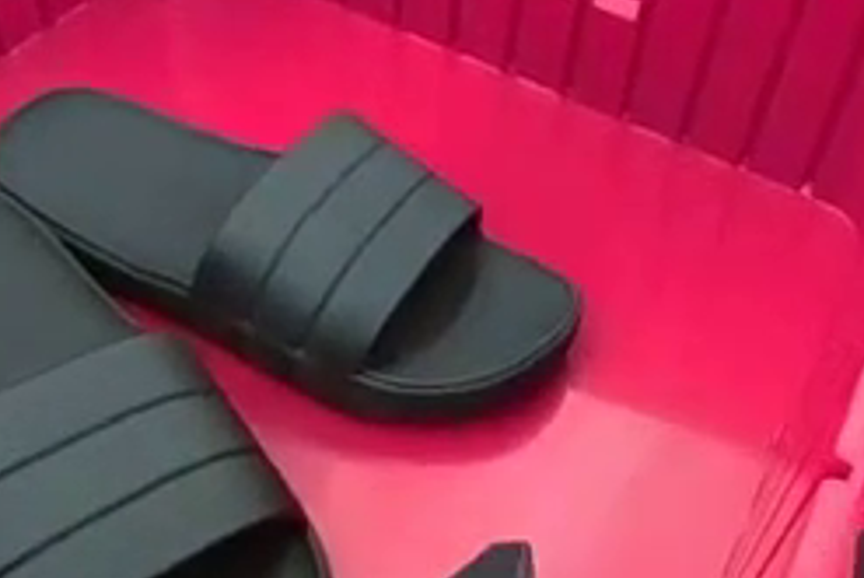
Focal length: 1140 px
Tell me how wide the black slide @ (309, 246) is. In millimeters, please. The black slide @ (309, 246): about 97 millimeters.
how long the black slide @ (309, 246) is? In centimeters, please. I'd guess 24 centimeters.
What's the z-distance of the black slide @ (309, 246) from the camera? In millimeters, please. It's 398 millimeters away.
